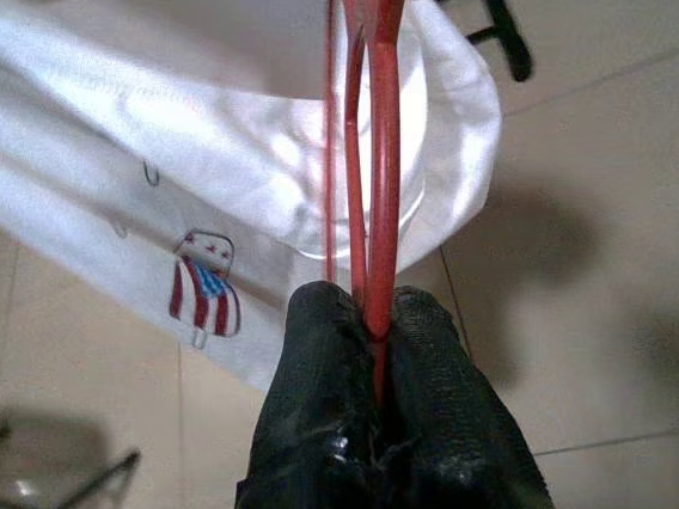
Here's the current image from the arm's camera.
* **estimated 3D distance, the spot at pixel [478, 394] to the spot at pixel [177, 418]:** 88.7 cm
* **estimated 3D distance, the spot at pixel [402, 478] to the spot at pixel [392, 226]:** 3.5 cm
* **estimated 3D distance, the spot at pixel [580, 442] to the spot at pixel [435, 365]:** 68.3 cm
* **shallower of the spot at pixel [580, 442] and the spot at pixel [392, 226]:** The spot at pixel [392, 226]
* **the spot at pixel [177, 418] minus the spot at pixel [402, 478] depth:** 78.8 cm
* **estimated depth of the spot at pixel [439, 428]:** 6.0 cm
